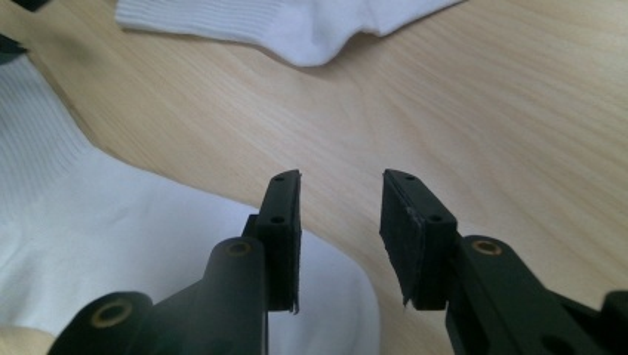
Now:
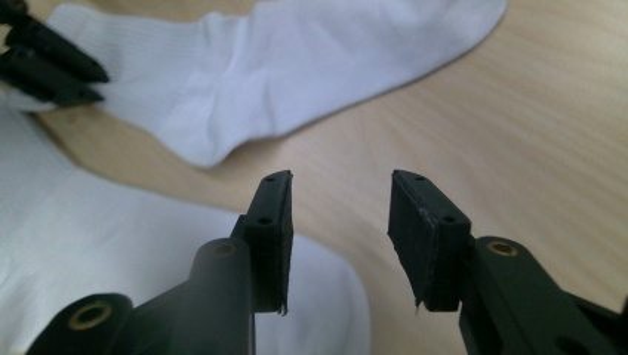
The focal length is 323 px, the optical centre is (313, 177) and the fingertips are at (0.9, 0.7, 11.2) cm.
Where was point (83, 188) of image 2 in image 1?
[97, 167]
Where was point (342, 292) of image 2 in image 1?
[351, 289]
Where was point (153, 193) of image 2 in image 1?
[164, 176]
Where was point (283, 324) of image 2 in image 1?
[295, 323]
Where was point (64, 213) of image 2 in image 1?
[76, 191]
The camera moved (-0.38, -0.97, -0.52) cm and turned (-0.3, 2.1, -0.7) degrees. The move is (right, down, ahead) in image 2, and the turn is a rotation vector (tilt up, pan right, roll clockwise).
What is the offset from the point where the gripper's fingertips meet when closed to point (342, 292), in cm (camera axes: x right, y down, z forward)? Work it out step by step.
In image 1: (351, 289)
Lens distortion: small
Without the rotation = (351, 289) rotated by (0.3, -2.1, 0.7) degrees = (338, 287)
Parallax in y = 287 - 292 = -5 px, too small to triangulate
Depth ≈ 14.4 cm
Right of the camera = (x - centre x) * depth / focal length = (342 - 313) * 14.4 / 323 = 1.3 cm
Down from the camera = (y - centre y) * depth / focal length = (292 - 177) * 14.4 / 323 = 5.1 cm
Offset = (right, down, depth) - fingertips = (1.3, 5.1, 14.4) - (0.9, 0.7, 11.2) = (0.4, 4.4, 3.2) cm
Would the fingertips close on that exact spot? no
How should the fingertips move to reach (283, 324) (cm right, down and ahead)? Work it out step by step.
In image 1: (295, 323)
Lens distortion: small
Without the rotation = (295, 323) rotated by (0.3, -2.1, 0.7) degrees = (281, 321)
Parallax in y = 321 - 324 = -3 px, too small to triangulate
Depth ≈ 14.2 cm
Right of the camera = (x - centre x) * depth / focal length = (283 - 313) * 14.2 / 323 = -1.3 cm
Down from the camera = (y - centre y) * depth / focal length = (324 - 177) * 14.2 / 323 = 6.5 cm
Offset = (right, down, depth) - fingertips = (-1.3, 6.5, 14.2) - (0.9, 0.7, 11.2) = (-2.2, 5.8, 3.0) cm
Would the fingertips close on that exact spot? no
